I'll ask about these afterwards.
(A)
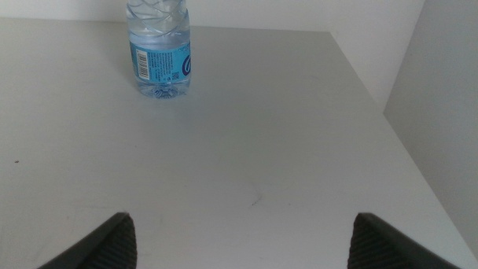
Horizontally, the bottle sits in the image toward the left.
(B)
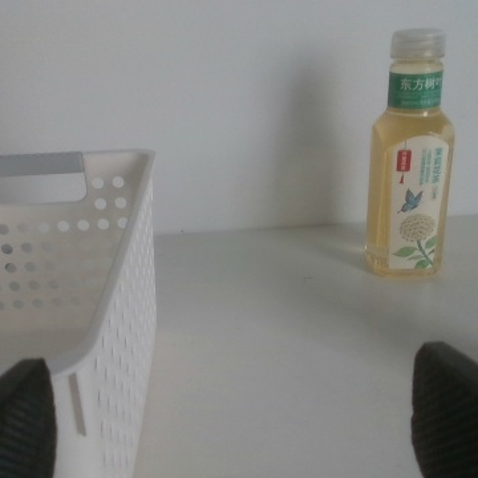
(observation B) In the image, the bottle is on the right.
